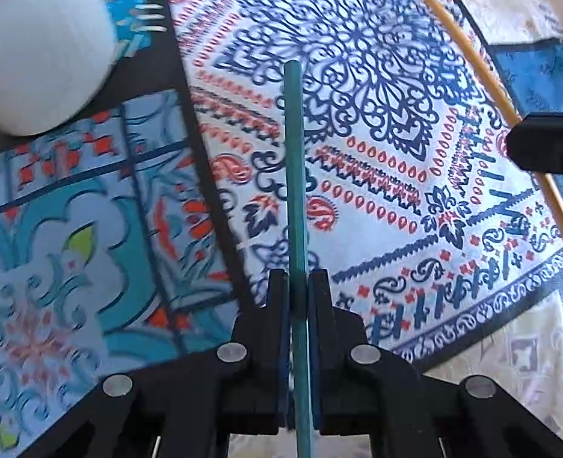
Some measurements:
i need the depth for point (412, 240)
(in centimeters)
about 15.3 centimeters

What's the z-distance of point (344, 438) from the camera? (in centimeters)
about 13.3 centimeters

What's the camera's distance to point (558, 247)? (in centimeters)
about 15.7 centimeters

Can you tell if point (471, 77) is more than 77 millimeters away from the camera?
yes

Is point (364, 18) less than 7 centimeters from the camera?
no

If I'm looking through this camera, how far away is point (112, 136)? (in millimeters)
about 153 millimeters

